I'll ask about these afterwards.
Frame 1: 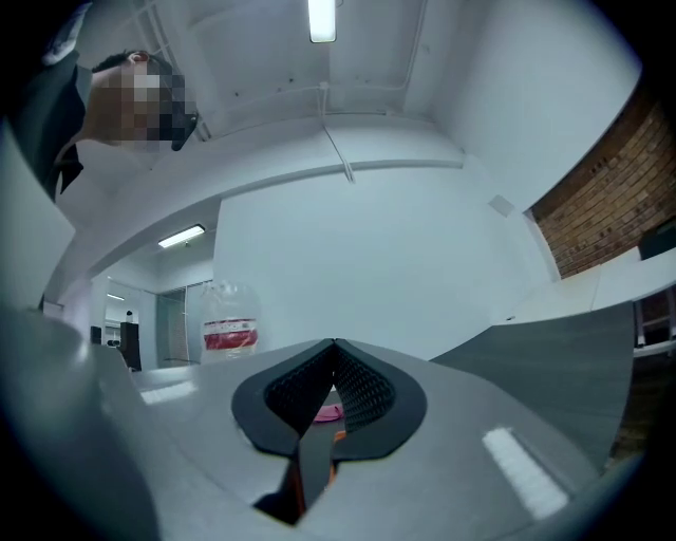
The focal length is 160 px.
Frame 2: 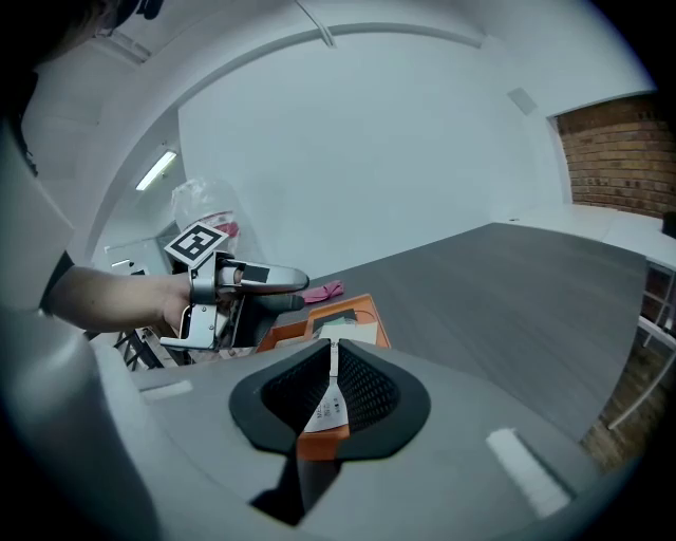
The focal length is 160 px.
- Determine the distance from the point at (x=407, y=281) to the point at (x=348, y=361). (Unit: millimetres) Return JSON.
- {"answer_mm": 421}
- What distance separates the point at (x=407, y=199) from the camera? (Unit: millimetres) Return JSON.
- {"answer_mm": 647}
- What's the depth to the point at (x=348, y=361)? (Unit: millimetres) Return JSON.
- {"answer_mm": 89}
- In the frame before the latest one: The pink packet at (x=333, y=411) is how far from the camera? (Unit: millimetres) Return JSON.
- {"answer_mm": 410}
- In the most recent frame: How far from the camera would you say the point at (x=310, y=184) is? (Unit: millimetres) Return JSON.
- {"answer_mm": 632}
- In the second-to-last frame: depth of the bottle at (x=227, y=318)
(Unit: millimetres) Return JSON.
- {"answer_mm": 459}
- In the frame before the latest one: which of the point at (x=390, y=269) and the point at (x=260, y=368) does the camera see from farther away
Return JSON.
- {"answer": "point at (x=390, y=269)"}
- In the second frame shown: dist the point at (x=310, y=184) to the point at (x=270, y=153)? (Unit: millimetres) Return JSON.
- {"answer_mm": 237}
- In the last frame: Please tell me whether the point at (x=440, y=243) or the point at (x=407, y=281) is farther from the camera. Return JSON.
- {"answer": "point at (x=440, y=243)"}
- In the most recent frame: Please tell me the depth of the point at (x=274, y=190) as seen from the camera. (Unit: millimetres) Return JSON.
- {"answer_mm": 636}
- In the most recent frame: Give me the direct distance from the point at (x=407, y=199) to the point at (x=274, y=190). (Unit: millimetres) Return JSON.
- {"answer_mm": 580}
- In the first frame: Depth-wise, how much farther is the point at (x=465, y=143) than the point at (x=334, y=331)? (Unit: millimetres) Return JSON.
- {"answer_mm": 355}
